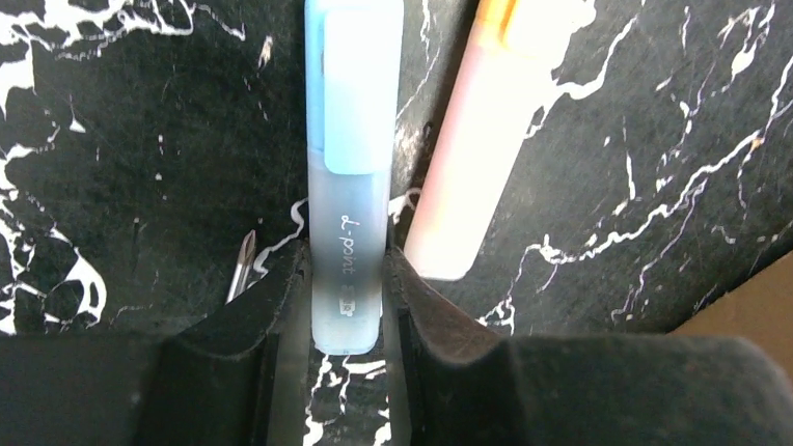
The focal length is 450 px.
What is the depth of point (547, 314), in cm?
17.7
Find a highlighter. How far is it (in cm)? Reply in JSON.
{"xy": [354, 10], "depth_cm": 10.1}
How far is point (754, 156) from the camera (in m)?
0.149
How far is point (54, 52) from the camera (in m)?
0.114
